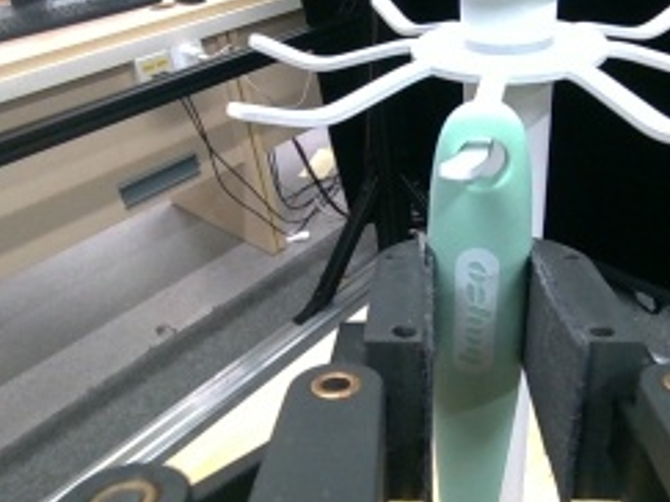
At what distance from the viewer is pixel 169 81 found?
1144 millimetres

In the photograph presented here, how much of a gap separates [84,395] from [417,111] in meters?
1.112

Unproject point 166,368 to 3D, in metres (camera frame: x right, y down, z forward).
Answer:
(-0.424, 0.302, 1.604)

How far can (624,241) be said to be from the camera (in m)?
1.403

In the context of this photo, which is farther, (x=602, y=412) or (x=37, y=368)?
(x=37, y=368)

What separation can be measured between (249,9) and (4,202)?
727mm

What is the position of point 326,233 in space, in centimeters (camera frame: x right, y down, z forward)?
(-2.0, -5.9, 202.1)

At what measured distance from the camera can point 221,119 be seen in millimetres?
1662

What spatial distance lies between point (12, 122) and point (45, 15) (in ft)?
1.238

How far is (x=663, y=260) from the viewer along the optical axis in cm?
136.3

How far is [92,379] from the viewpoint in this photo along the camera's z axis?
160.1 cm

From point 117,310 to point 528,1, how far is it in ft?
6.061

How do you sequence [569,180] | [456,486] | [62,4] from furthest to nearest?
1. [62,4]
2. [569,180]
3. [456,486]

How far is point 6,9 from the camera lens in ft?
5.303

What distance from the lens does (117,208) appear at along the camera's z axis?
154.7 centimetres

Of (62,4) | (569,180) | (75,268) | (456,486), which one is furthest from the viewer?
(75,268)

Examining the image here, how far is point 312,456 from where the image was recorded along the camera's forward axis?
6.1cm

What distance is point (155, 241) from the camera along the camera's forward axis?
2.106 m

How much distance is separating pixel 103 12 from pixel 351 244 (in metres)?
0.819

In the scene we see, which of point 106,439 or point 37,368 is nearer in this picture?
point 106,439

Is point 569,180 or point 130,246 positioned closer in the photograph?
point 569,180

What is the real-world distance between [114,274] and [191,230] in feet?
0.958

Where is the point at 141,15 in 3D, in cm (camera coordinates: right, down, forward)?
(-45.7, -56.8, 151.8)
